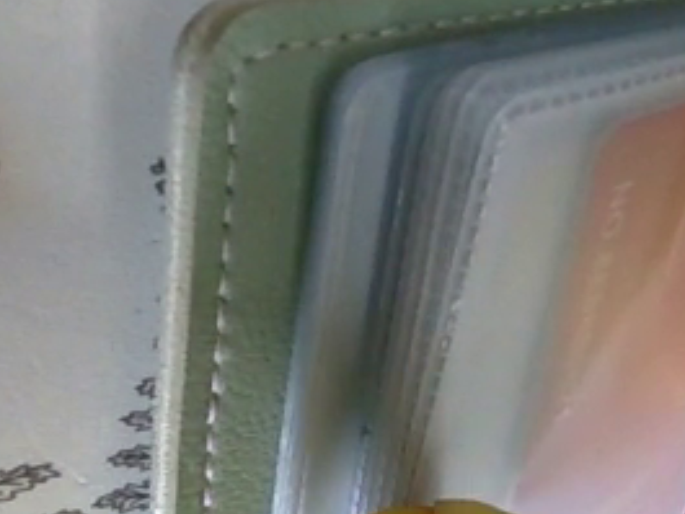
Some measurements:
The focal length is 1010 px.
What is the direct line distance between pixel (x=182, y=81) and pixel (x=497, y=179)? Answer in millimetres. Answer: Around 26 mm
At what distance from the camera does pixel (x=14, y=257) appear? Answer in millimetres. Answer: Around 72 mm
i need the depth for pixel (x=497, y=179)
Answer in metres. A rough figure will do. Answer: Around 0.08 m
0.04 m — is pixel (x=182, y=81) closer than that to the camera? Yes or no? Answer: No
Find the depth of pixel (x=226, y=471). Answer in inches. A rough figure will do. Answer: Around 3 in
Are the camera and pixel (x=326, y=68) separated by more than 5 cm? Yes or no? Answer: Yes
